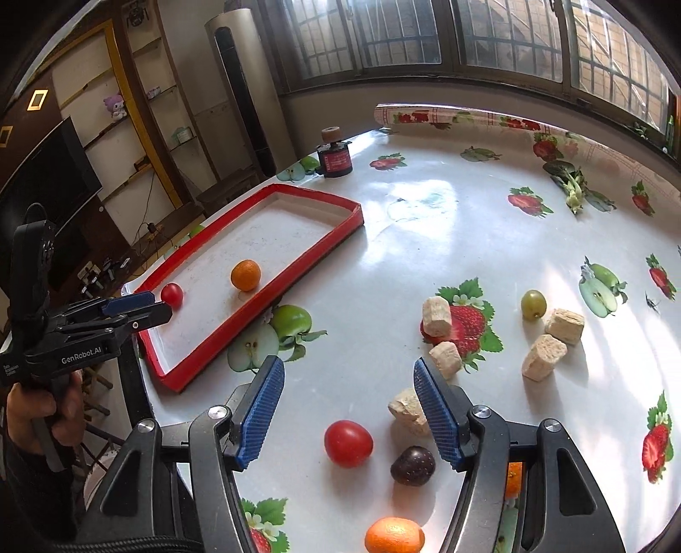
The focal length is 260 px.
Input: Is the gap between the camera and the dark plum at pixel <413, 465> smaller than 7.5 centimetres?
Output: no
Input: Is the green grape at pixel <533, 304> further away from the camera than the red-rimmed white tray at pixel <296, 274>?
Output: no
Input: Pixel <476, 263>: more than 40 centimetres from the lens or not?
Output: no
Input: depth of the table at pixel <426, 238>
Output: 29.1 centimetres
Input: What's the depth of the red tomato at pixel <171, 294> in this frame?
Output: 27.7 centimetres
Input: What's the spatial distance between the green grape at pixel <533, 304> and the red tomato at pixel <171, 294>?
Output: 39.3 centimetres
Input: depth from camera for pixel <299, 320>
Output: 24.9 centimetres
